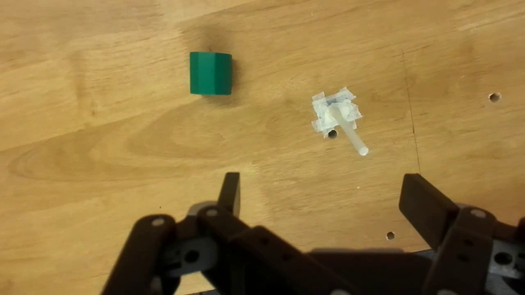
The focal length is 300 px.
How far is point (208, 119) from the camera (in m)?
0.315
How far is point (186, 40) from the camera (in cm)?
29.9
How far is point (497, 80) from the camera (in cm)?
29.2
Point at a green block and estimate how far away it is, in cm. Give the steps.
Location: (210, 64)
Endpoints: (211, 52), (211, 94)
Size in the image = 94 - 52 = 42 px
Physical size ~ 3.7 cm
Depth = focal length * physical size / size in the image = 300 * 3.7 / 42 = 26.4 cm
